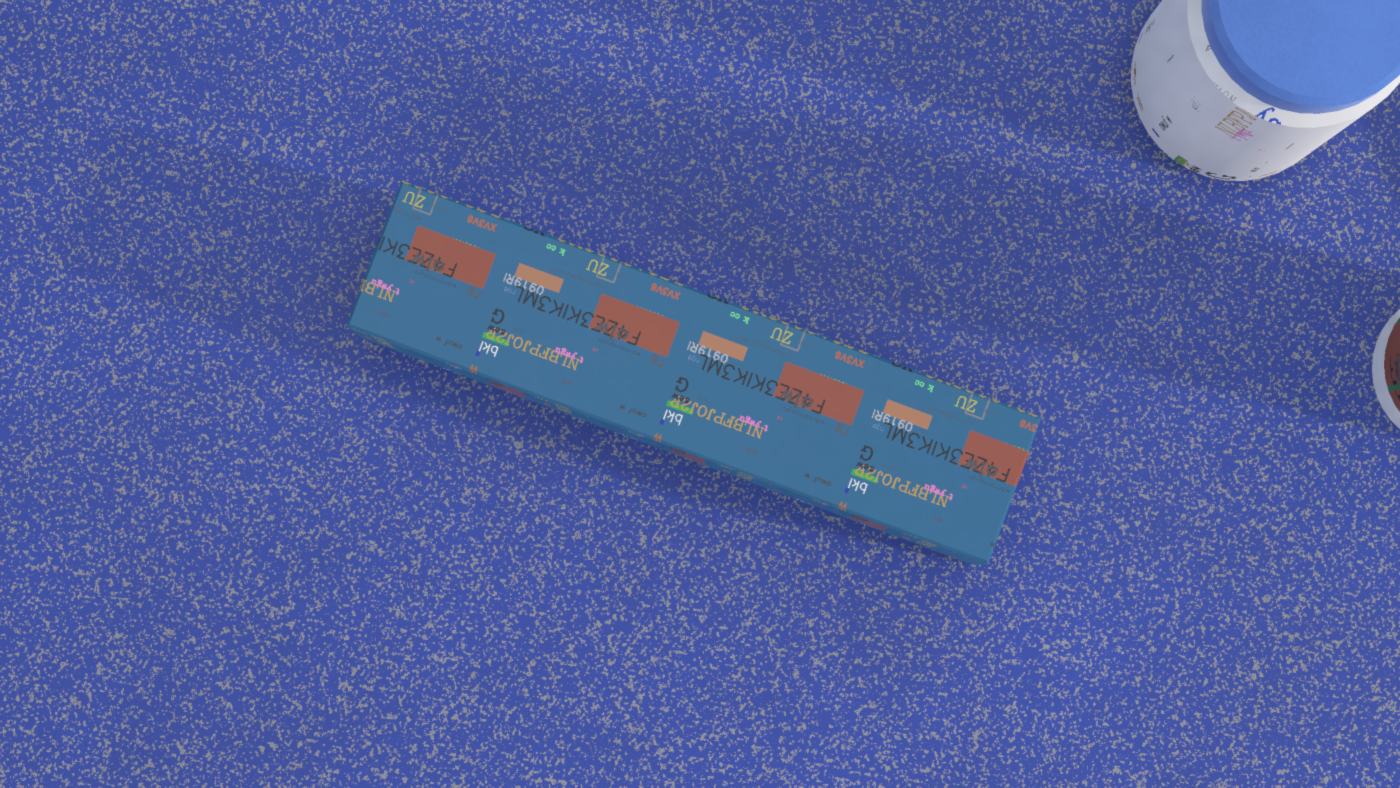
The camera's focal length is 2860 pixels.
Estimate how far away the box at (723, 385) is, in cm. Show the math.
Real size ≈ 19.3 cm
Opposite edges: (373, 256), (1013, 493)
Apparent size = √((1013 − 373)² + (493 − 256)²) = 682 px
Depth = focal length × real size ÷ apparent size = 2860 × 19.3 ÷ 682 = 80.9 cm
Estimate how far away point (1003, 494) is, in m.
0.807
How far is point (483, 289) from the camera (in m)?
0.811
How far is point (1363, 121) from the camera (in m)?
0.855
